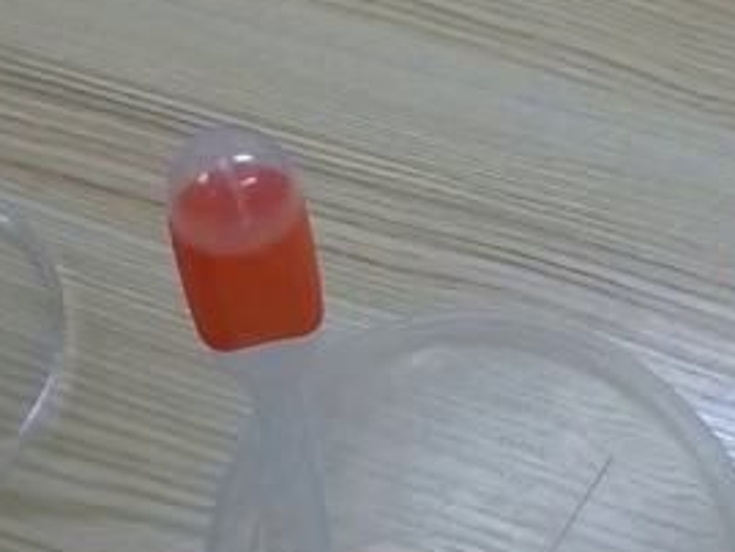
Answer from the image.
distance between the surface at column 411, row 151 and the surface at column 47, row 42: 11 cm
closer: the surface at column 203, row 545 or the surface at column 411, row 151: the surface at column 203, row 545
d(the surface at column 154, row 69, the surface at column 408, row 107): 7 cm
